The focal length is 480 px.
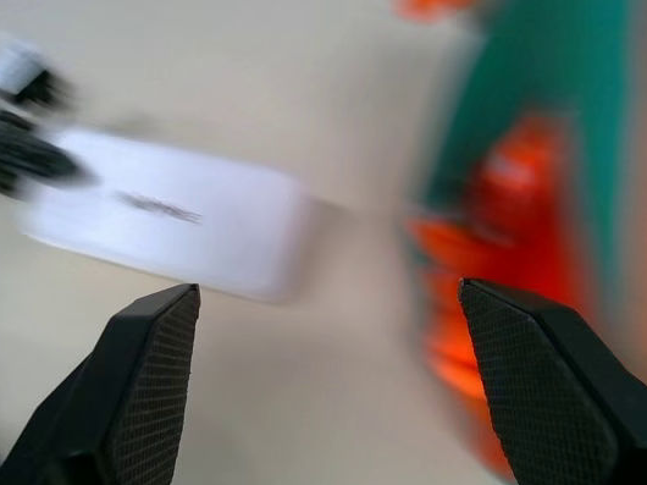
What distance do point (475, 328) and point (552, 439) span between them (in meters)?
0.03

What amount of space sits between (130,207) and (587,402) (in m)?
0.30

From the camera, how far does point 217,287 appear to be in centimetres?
28.7

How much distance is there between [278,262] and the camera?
0.29 metres

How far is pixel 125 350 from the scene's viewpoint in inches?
2.64

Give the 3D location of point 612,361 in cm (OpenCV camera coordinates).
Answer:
(4.0, 1.6, 6.8)

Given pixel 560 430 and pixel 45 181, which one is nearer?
pixel 560 430

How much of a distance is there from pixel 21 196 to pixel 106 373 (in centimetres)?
31.5

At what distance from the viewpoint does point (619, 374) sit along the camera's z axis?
0.215ft

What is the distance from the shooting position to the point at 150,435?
2.64 inches

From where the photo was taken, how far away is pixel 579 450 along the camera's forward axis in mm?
64

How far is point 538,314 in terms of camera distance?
7.7 centimetres

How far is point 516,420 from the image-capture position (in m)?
0.08

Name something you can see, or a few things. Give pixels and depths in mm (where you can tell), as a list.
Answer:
- backpack (519, 169)
- box (165, 211): 306 mm

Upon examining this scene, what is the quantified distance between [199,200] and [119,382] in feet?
0.84

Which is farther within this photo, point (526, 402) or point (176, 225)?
point (176, 225)

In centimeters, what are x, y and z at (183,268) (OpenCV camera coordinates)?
(-8.5, 1.6, 28.9)
